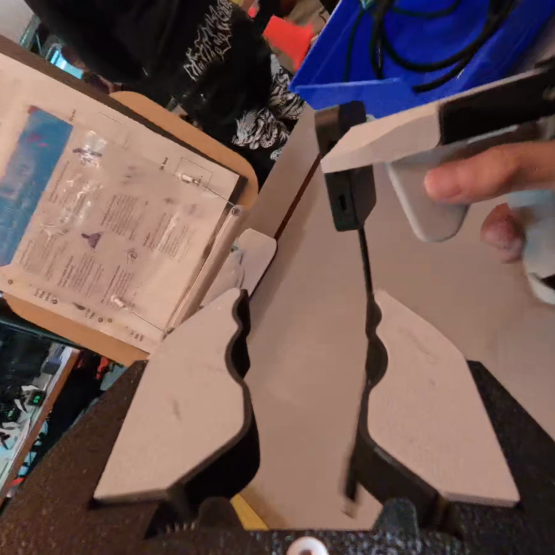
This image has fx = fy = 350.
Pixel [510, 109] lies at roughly 5.1 inches from the camera.
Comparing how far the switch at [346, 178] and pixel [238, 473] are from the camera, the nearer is pixel [238, 473].
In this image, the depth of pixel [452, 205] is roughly 6.1 inches.
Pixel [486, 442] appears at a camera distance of 2.5 inches.
